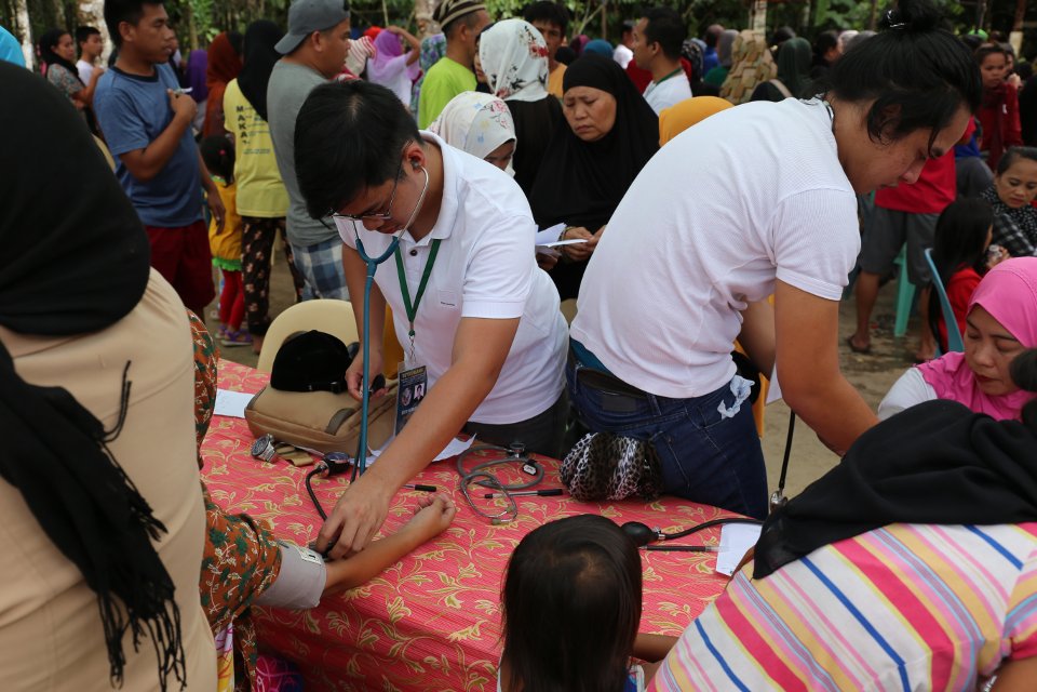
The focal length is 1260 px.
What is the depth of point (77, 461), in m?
1.275
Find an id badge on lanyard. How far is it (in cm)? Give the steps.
Location: (409, 363)
Endpoints: (399, 433), (433, 240)
Size in pixels = √((433 - 399)² + (433 - 240)²) = 196 px
Physical size ≈ 32.4 cm
Distance = focal length × physical size / size in pixels = 1260 × 32.4 / 196 = 208.3 cm
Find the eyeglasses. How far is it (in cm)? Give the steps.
Location: (388, 207)
Endpoints: (336, 224), (409, 145)
Size in pixels = √((409 - 336)² + (224 - 145)²) = 108 px
Physical size ≈ 16.5 cm
Distance = focal length × physical size / size in pixels = 1260 × 16.5 / 108 = 192.5 cm
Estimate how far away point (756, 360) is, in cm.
221.5
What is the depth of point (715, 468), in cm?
201.6
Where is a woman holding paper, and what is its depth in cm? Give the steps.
Location: (592, 160)
Endpoints: (562, 298), (614, 63)
Size in pixels = √((614 - 562)² + (298 - 63)²) = 241 px
Physical size ≈ 61.2 cm
Distance = focal length × physical size / size in pixels = 1260 × 61.2 / 241 = 320.0 cm
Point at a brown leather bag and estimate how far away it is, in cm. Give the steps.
Location: (320, 418)
Endpoints: (245, 414), (394, 422)
Size in pixels = √((394 - 245)² + (422 - 414)²) = 149 px
Physical size ≈ 25.4 cm
Distance = focal length × physical size / size in pixels = 1260 × 25.4 / 149 = 214.8 cm
